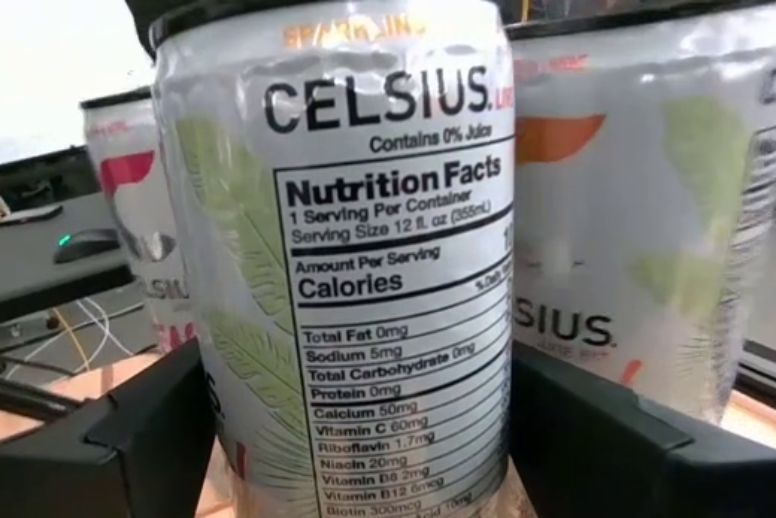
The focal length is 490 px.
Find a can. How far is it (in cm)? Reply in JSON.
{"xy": [348, 270], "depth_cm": 6.3}
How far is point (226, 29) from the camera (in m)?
0.06
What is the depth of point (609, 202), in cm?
8.9
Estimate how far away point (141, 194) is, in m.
0.14
